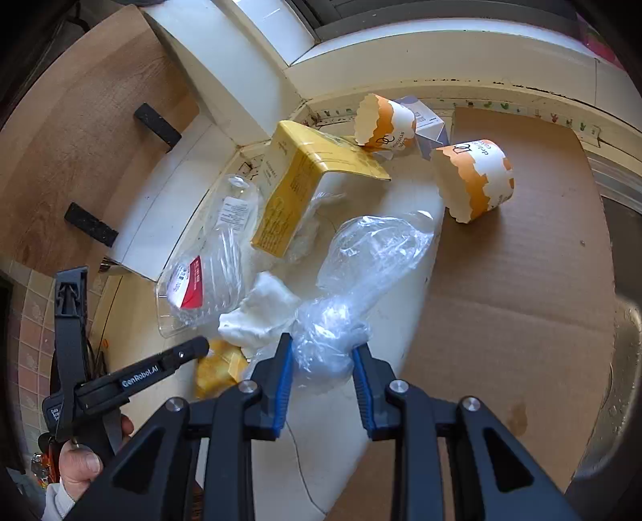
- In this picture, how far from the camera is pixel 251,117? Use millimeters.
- 282 millimeters
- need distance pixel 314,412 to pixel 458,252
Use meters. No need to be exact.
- 0.16 meters
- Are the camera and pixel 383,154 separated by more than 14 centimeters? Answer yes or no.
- yes
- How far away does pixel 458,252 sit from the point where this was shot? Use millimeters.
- 160 millimeters
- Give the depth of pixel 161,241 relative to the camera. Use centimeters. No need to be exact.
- 31 centimeters
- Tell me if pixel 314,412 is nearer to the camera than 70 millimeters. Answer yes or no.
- no
